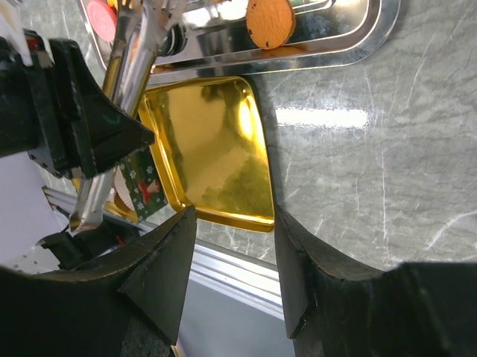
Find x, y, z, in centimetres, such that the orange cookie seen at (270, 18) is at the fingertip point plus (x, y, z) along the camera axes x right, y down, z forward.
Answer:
[2.6, -14.5, 8.2]
